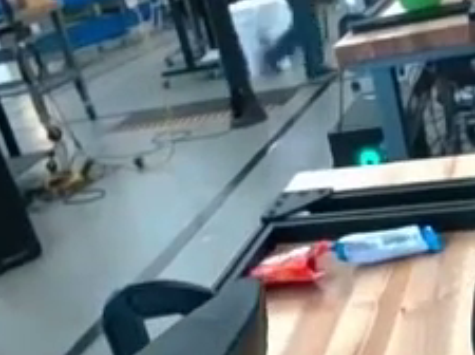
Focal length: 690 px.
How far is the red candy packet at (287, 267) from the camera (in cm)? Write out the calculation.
Physical size ≈ 6.0 cm
Endpoints: (252, 275), (320, 261)
Size in pixels = √((320 - 252)² + (275 - 261)²) = 69 px
Depth = focal length · physical size / size in pixels = 690 · 6.0 / 69 = 60.0 cm
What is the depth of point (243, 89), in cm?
477.7
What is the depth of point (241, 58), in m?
4.803
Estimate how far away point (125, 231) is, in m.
3.314
